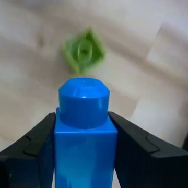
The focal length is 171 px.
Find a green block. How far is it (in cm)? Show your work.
Location: (83, 50)
Edges: (74, 37), (92, 66)
Apparent span = √((92 - 74)² + (66 - 37)²) = 34 px
Physical span ≈ 3.0 cm
Depth = focal length · physical span / apparent span = 171 · 3.0 / 34 = 15.1 cm
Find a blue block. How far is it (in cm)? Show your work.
Location: (82, 132)
Edges: (54, 132), (117, 132)
Apparent span = 117 - 54 = 63 px
Physical span ≈ 3.0 cm
Depth = focal length · physical span / apparent span = 171 · 3.0 / 63 = 8.1 cm
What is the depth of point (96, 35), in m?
0.176
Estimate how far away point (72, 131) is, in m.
0.080
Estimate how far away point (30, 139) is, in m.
0.070
